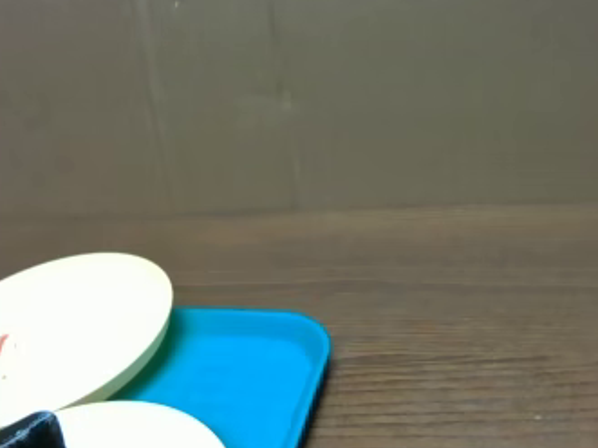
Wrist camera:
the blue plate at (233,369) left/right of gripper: left
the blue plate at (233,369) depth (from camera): 40.1cm
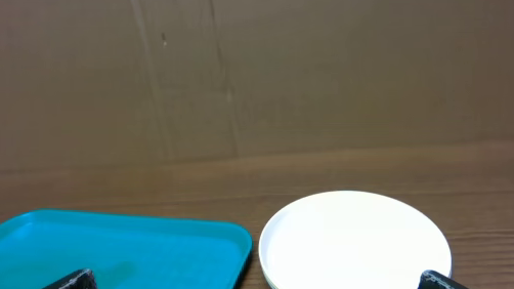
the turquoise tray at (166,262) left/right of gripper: left
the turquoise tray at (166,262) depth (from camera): 39.1cm
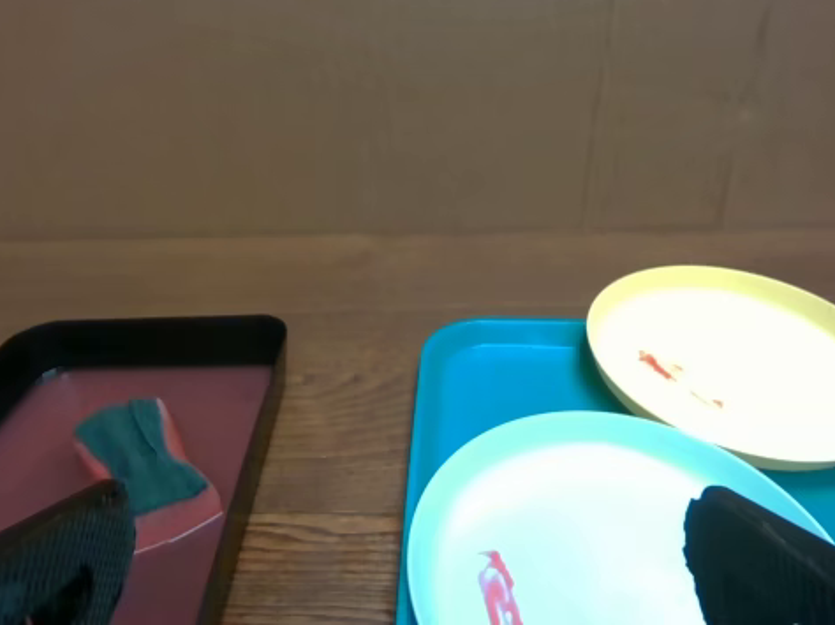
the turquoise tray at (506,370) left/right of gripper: right
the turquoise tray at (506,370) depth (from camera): 39.5cm
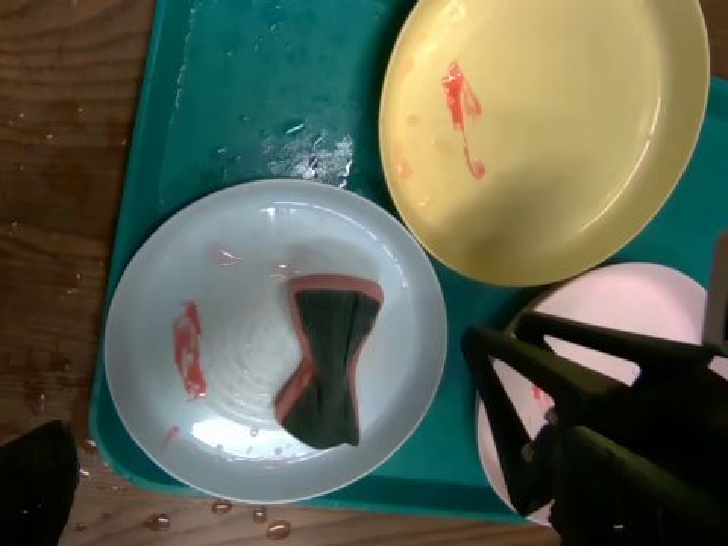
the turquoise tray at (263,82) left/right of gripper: left
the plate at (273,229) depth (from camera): 26.6cm
